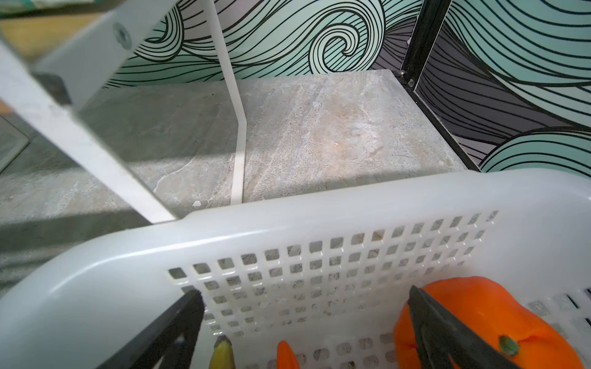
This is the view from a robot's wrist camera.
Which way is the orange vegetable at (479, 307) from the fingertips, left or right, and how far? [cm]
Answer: right by 8.3 cm
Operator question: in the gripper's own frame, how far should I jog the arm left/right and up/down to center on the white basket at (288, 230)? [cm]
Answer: left by 0.5 cm; up by 3.0 cm
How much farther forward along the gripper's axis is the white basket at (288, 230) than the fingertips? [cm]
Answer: 0.9 cm
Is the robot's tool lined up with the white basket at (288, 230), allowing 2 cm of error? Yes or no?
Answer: no
